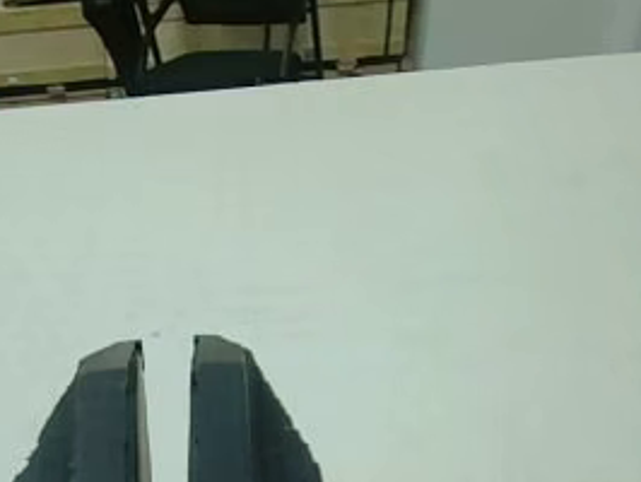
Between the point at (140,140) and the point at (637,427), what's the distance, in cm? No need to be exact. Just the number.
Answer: 40
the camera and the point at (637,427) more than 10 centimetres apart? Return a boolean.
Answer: True
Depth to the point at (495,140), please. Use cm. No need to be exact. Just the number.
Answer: 51
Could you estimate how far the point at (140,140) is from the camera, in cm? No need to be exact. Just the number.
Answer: 53
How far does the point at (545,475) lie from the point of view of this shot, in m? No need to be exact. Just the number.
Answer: 0.22
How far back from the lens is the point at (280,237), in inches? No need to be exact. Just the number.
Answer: 15
